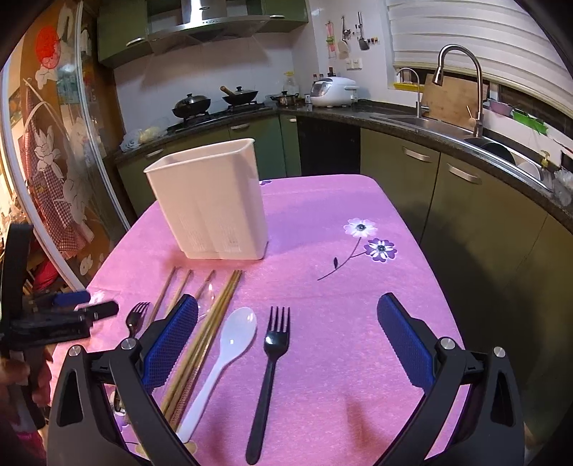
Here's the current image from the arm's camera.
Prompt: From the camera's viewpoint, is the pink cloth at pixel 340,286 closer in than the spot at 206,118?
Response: yes

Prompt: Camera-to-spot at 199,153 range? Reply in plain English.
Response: The estimated depth of the spot at 199,153 from the camera is 27.3 cm.

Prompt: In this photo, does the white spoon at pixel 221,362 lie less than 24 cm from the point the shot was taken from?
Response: yes

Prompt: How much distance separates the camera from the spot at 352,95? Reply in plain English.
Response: From the viewpoint of this photo, the spot at 352,95 is 116.8 cm away.

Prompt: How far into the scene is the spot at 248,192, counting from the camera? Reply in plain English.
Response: The spot at 248,192 has a depth from the camera of 24.8 cm.

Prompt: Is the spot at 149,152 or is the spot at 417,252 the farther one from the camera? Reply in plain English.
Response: In this photo, of the spot at 149,152 and the spot at 417,252, the more distant one is the spot at 149,152.

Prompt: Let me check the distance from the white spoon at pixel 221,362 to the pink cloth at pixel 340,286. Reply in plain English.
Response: Between the white spoon at pixel 221,362 and the pink cloth at pixel 340,286, the distance is 16.0 cm.

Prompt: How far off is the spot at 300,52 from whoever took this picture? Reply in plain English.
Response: From the viewpoint of this photo, the spot at 300,52 is 155.7 cm away.

